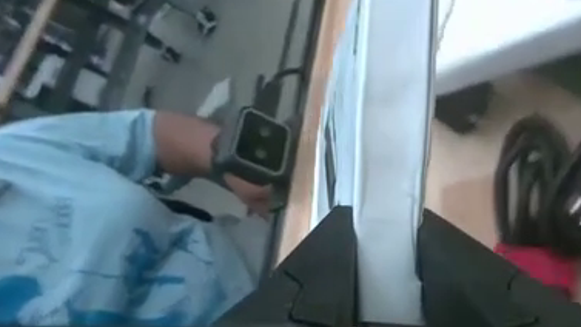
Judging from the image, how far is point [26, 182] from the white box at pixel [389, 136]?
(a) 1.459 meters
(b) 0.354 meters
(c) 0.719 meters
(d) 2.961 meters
(c)
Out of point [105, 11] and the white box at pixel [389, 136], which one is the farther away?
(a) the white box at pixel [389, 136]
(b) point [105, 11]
(b)
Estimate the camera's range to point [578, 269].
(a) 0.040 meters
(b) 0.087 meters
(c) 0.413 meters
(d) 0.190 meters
(d)
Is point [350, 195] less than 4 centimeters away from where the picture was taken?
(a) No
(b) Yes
(a)
